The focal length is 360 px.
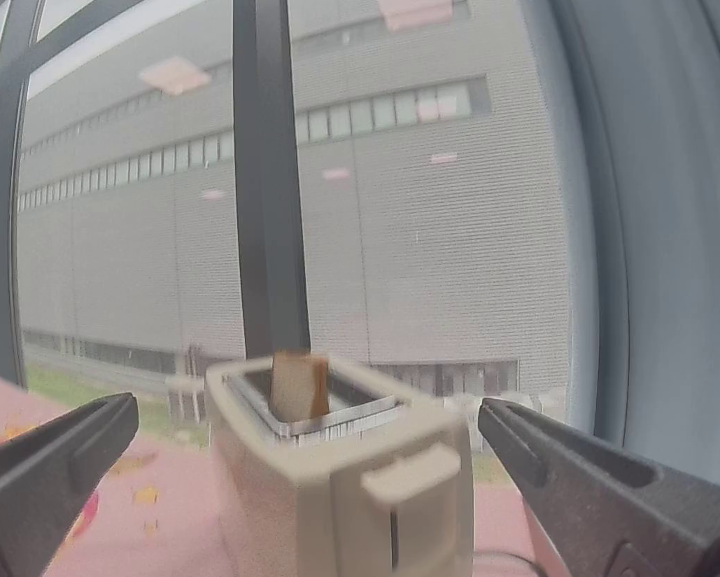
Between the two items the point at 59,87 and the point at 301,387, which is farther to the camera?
the point at 59,87

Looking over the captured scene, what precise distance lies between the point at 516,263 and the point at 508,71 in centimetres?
37.7

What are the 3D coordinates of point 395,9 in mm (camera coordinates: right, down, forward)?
(101, -621, 680)

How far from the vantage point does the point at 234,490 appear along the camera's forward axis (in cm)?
22.6

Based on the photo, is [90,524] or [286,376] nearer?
[286,376]

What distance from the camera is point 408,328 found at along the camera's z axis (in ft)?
2.47

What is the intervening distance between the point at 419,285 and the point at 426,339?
0.358 ft

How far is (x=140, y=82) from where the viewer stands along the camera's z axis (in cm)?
91.9

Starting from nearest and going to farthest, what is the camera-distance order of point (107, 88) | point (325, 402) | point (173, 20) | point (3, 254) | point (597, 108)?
point (325, 402) < point (597, 108) < point (173, 20) < point (107, 88) < point (3, 254)

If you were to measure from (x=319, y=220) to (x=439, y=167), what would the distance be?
27.8 cm

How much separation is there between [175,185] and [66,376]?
0.94 m

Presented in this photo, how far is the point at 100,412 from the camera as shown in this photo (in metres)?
0.08

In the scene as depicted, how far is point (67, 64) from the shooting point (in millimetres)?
1027

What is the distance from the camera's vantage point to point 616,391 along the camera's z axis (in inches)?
18.28

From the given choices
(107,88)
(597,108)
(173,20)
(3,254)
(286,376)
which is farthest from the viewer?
(3,254)

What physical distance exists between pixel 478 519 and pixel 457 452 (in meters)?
0.19

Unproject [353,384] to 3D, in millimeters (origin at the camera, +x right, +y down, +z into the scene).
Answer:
(-4, 76, 289)

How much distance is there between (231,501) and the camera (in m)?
0.24

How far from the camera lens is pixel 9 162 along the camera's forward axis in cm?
114.3

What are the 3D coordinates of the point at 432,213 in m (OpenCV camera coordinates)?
(0.146, -0.145, 0.714)

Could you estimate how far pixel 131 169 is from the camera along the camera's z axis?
3.138 ft

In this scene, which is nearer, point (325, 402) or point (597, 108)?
point (325, 402)

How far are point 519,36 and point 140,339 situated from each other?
1.27 m
